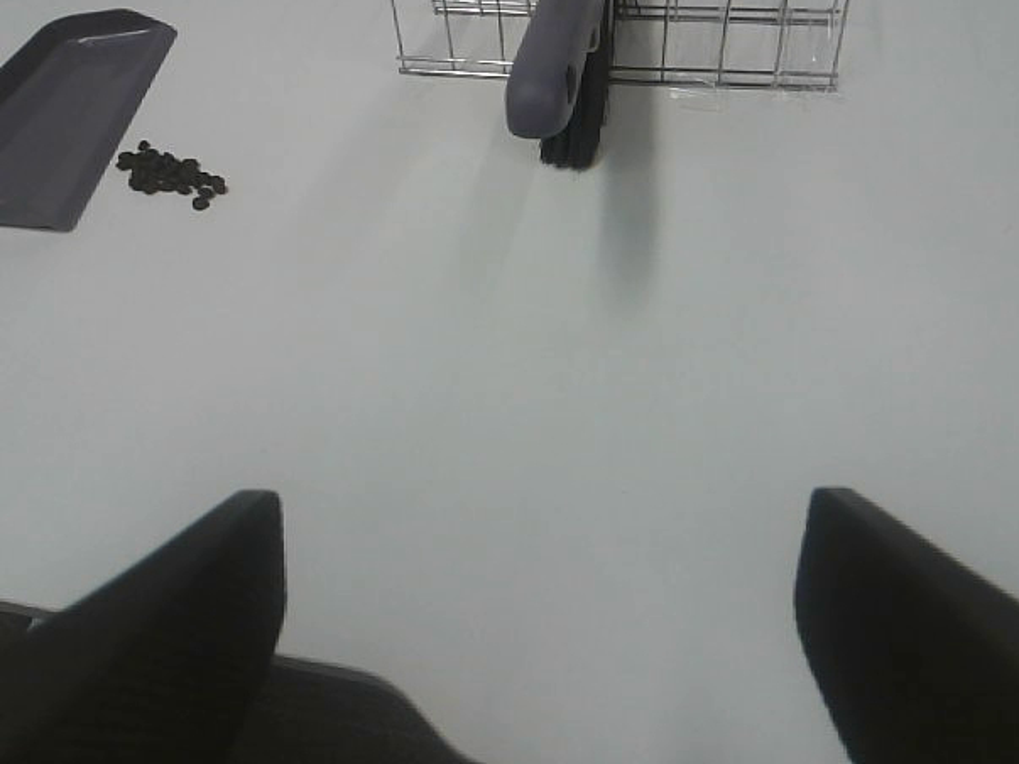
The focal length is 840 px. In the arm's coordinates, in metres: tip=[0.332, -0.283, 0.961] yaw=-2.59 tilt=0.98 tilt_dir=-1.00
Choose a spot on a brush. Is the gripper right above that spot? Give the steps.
Brush: pixel (560, 46)
Where the gripper would land: below the picture
Gap right in the picture ~ 0.009 m
Gap up in the picture ~ 0.265 m
Picture right, in the arm's axes = (cos(yaw), sin(yaw)) = (cos(-2.59), sin(-2.59)) = (-0.852, -0.524)
Picture up, in the arm's axes = (-sin(yaw), cos(yaw)) = (0.524, -0.852)
Move = gap right * picture right + gap up * picture up = 0.009 * (-0.852, -0.524) + 0.265 * (0.524, -0.852) = (0.131, -0.230) m
New position = tip + move = (0.332, -0.283) + (0.131, -0.230) = (0.463, -0.513) m
Length of the move = sqrt(0.131**2 + (-0.230)**2) = 0.265 m
Lined up (within 0.02 m)? 0.265 >= 0.02, so no
